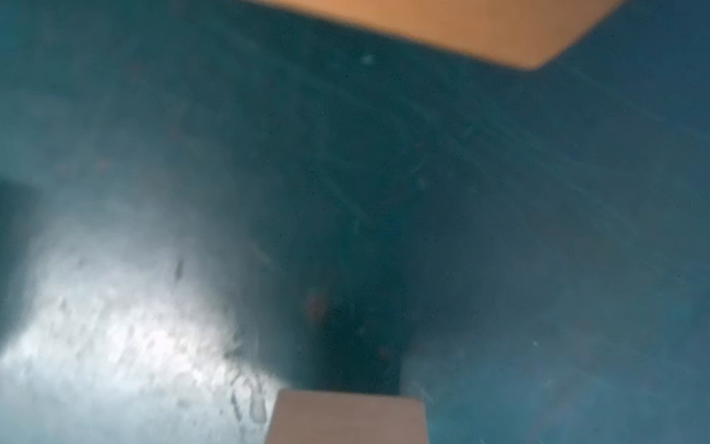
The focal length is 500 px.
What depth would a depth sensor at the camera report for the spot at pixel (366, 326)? 4.7 inches.
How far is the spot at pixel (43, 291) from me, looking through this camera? 4.2 inches.
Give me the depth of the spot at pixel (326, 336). 4.6 inches.
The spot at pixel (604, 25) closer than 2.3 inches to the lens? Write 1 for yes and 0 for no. 0
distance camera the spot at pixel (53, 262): 4.1 inches.
